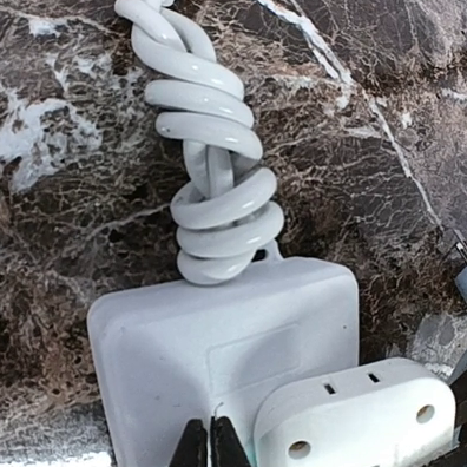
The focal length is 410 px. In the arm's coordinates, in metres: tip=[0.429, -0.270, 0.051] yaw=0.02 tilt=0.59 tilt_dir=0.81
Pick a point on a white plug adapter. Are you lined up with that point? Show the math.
White plug adapter: pixel (347, 433)
Where the gripper would land: (163, 385)
Offset right in the picture ≈ 0.030 m
Offset up in the picture ≈ -0.001 m
Picture right, in the arm's axes = (cos(yaw), sin(yaw)) = (cos(0.02), sin(0.02)) = (1.000, 0.020)
Picture up, in the arm's axes = (-sin(yaw), cos(yaw)) = (-0.020, 1.000)
Move = offset right × picture right + offset up × picture up = 0.030 × (1.000, 0.020) + (-0.001) × (-0.020, 1.000) = (0.030, 0.000) m
Target = tip + move = (0.429, -0.270) + (0.030, 0.000) = (0.459, -0.270) m
Distance to move = √(0.030² + 0.000²) = 0.030 m
Lined up (within 0.02 m)? 0.030 ≥ 0.02, so no
